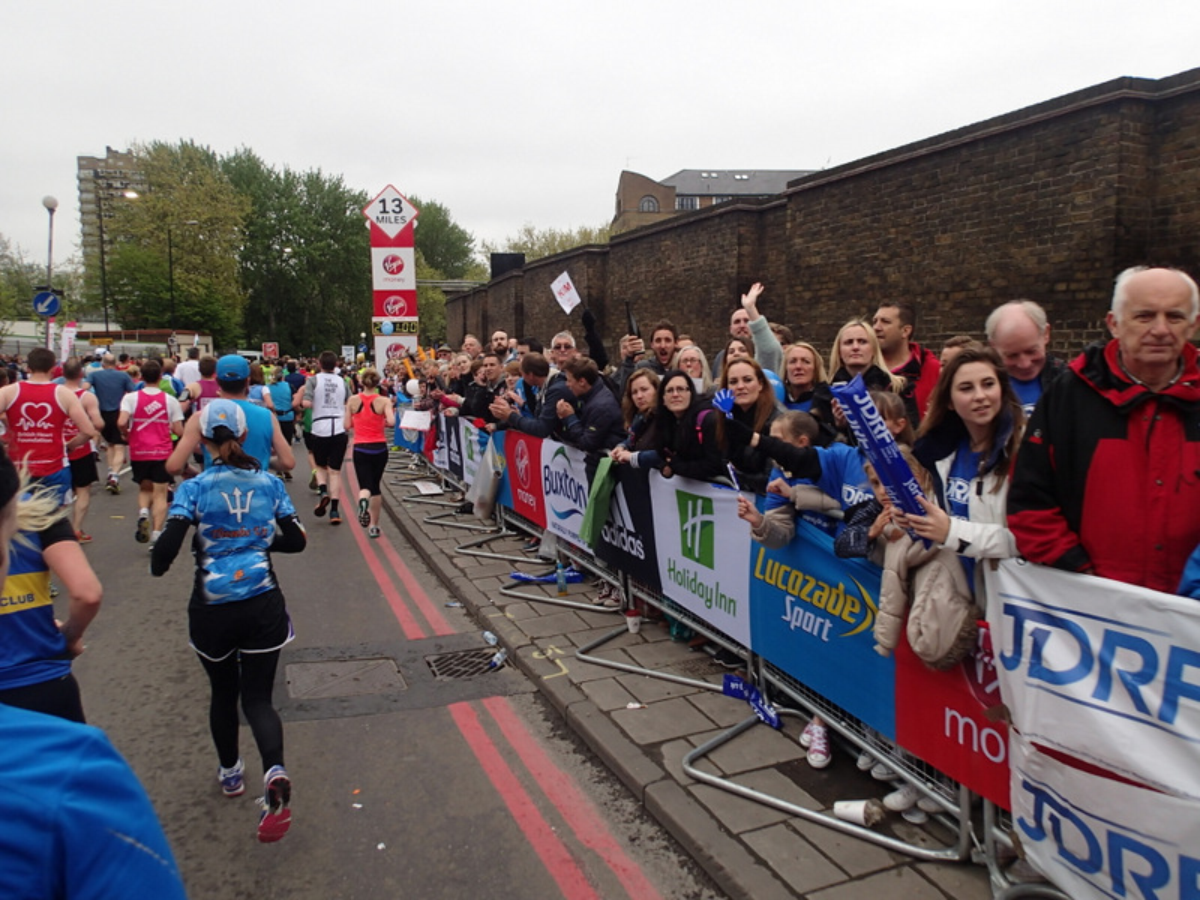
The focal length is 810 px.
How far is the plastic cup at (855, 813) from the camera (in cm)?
352.6
